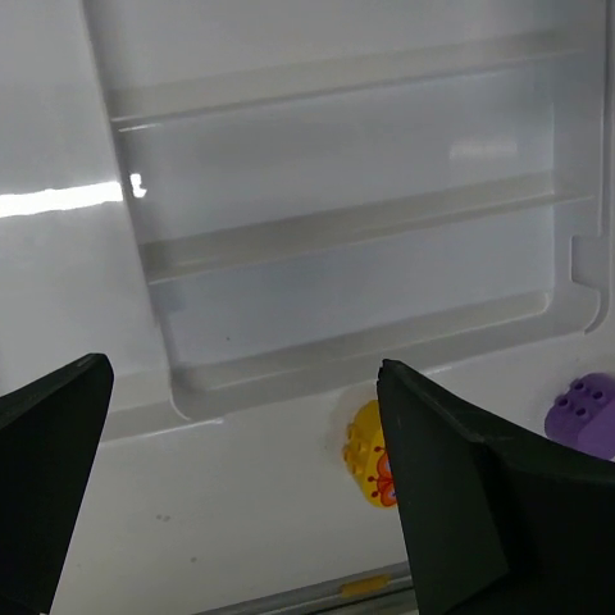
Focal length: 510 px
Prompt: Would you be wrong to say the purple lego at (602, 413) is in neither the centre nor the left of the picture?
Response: no

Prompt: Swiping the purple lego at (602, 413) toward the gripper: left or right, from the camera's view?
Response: left

